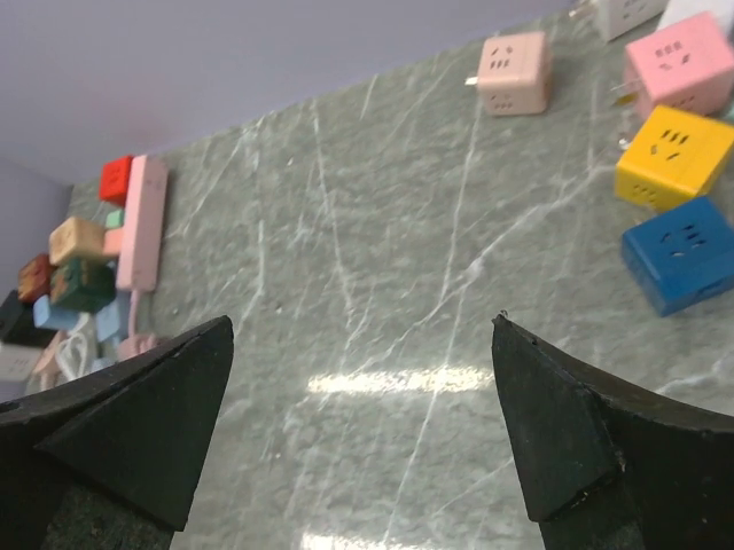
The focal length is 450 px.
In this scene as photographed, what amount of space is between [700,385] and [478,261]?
19.9cm

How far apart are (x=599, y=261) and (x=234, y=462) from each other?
42.5 centimetres

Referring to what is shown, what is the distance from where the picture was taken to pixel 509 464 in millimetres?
371

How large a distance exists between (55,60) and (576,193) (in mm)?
622

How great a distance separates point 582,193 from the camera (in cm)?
40.7

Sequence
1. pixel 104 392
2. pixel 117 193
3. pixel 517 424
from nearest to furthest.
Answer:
pixel 104 392 < pixel 517 424 < pixel 117 193

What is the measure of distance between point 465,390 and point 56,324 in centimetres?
57.5

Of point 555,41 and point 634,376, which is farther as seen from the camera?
point 555,41

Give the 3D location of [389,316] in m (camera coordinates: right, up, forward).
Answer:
(0.014, -0.045, 0.459)

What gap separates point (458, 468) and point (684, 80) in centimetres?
35.9

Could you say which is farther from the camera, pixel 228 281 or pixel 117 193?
pixel 117 193

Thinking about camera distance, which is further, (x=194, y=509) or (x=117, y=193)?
(x=117, y=193)

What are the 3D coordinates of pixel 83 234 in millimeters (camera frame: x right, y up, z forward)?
(-411, 54, 627)

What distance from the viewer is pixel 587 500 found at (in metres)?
0.08

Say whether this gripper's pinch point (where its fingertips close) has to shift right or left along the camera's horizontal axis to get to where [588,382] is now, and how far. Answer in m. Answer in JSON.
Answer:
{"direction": "right", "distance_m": 0.048}

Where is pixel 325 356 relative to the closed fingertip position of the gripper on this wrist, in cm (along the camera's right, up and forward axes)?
(-4.8, -7.1, 33.1)

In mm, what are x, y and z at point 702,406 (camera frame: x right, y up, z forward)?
(238, -97, 325)

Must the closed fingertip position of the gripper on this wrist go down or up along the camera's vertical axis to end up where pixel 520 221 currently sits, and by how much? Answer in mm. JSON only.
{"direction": "up", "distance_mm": 67}

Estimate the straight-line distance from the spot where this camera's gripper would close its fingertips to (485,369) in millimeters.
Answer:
281

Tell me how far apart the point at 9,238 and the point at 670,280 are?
95.5 cm

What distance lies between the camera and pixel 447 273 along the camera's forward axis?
1.456 ft

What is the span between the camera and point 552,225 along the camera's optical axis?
1.349 ft

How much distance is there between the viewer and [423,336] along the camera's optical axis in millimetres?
437

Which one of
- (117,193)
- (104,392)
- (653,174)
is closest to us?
(104,392)

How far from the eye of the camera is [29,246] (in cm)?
79.2

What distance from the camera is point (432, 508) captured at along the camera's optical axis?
388 mm

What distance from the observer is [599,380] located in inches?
3.59
